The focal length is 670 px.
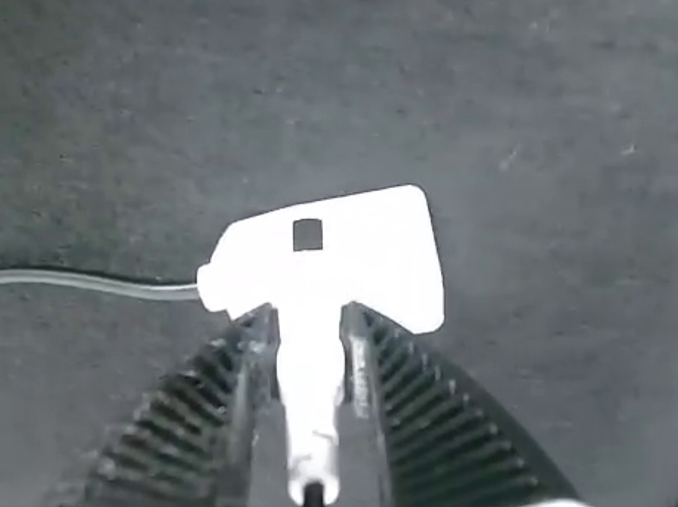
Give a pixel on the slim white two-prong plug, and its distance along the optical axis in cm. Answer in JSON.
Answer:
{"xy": [308, 401], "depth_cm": 12.2}

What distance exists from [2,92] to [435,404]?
0.120m

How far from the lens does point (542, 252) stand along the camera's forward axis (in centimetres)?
17.0

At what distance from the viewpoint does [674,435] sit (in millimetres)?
197

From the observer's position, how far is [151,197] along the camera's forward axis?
16.6 cm

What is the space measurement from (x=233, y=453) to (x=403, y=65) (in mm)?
92

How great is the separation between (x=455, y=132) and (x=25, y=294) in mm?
119

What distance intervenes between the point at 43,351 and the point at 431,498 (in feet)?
0.459

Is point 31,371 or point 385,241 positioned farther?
point 31,371

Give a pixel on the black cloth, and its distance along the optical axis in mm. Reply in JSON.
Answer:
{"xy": [600, 65], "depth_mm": 147}

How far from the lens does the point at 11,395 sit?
19.8 cm

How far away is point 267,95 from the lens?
0.153 m

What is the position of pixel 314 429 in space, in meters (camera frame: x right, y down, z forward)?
(-0.004, 0.032, 0.122)

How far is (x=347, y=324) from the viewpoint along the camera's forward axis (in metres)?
0.130

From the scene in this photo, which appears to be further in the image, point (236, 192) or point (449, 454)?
point (236, 192)

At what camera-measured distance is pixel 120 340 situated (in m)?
0.187

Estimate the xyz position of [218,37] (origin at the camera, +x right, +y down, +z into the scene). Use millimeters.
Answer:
(-26, -47, 147)

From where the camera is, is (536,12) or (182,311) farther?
(182,311)

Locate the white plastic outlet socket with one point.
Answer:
(356, 259)

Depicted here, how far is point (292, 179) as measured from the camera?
0.532 feet
